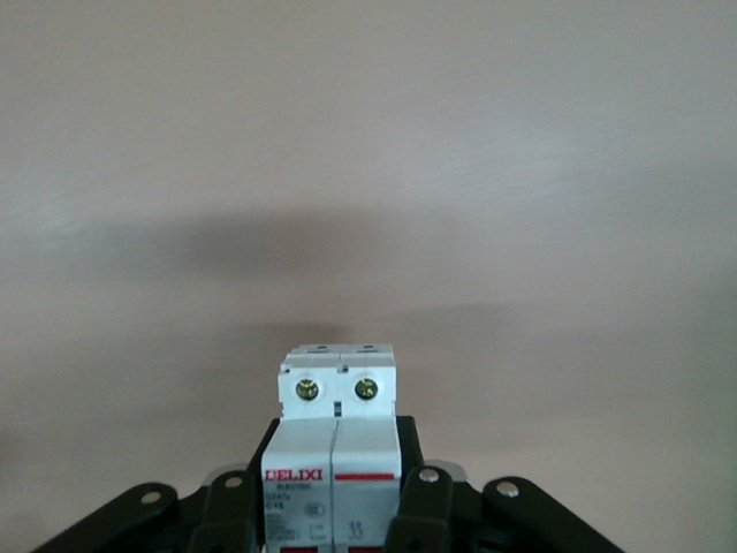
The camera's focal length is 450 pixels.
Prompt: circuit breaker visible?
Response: yes

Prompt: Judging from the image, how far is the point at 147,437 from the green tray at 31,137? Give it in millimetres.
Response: not visible

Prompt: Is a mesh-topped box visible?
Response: no

